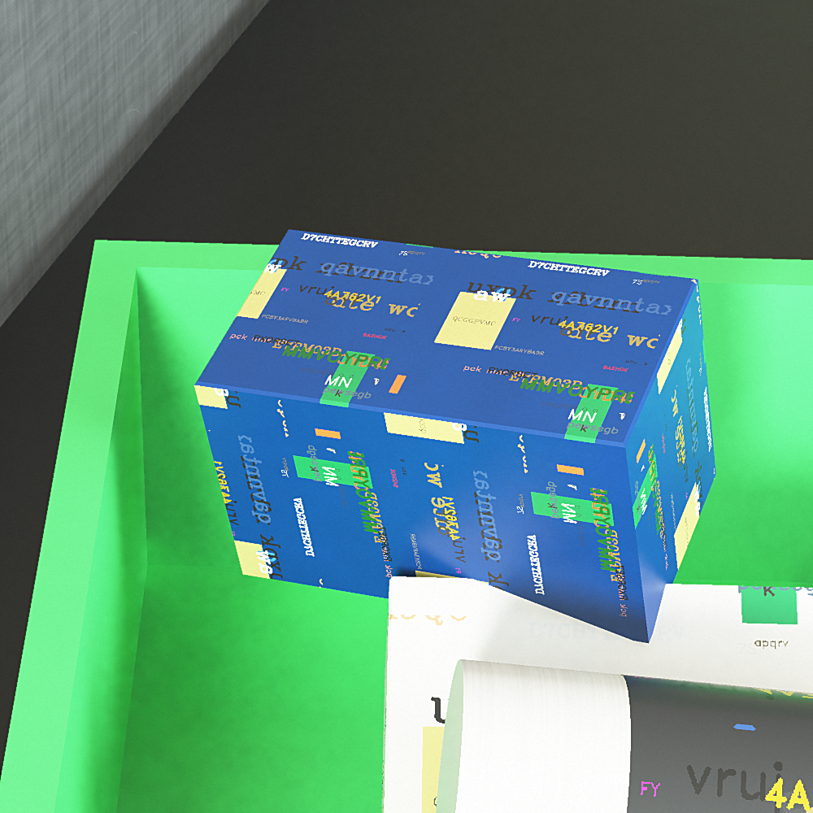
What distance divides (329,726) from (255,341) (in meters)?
0.15

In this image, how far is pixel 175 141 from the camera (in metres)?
1.10

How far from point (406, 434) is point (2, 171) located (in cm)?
34.9

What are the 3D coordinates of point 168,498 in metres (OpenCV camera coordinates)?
(-0.076, 0.029, 0.867)

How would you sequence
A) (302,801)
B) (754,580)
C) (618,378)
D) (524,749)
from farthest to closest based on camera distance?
1. (754,580)
2. (302,801)
3. (618,378)
4. (524,749)

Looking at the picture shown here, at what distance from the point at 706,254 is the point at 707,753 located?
425 millimetres

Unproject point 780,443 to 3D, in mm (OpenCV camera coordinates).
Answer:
(117, 12, 852)

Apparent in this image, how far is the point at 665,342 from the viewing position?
2.297ft

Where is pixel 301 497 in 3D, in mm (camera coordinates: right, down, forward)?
(-28, 25, 731)

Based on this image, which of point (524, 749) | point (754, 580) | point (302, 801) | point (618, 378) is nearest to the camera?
point (524, 749)

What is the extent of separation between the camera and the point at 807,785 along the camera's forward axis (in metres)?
0.64

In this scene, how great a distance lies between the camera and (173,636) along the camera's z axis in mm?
856

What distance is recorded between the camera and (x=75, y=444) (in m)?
0.74

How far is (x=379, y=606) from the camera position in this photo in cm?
87.1

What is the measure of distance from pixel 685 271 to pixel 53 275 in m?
0.29

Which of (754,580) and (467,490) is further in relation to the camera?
(754,580)

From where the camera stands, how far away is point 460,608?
0.72 meters

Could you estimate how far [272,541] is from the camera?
0.75 meters

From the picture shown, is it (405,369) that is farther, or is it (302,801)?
(302,801)

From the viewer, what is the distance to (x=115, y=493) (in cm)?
76.4

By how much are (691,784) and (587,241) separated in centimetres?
43.5

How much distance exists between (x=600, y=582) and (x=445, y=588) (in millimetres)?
43

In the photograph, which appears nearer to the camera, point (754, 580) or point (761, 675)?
point (761, 675)
